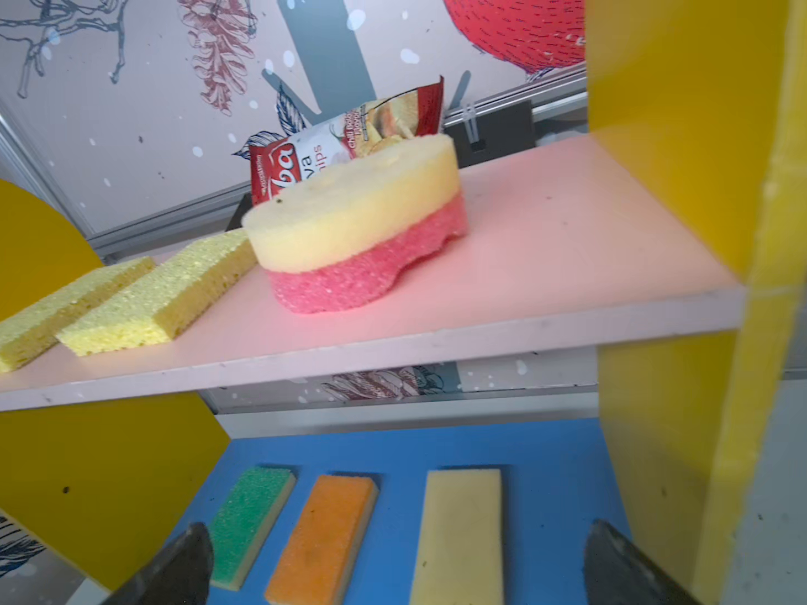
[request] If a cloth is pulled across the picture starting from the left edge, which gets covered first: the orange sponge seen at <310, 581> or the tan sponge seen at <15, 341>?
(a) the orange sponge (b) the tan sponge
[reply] b
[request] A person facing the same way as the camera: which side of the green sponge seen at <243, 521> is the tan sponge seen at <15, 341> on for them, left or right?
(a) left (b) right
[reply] a
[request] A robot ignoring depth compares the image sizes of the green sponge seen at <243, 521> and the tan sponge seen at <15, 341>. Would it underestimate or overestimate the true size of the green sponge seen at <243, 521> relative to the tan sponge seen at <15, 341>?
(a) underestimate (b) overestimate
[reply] a
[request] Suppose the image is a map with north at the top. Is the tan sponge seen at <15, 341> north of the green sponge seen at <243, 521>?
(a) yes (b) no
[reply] a
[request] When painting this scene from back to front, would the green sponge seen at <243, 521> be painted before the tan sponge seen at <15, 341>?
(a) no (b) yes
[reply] b
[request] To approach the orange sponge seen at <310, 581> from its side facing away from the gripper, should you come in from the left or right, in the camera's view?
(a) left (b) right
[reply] a
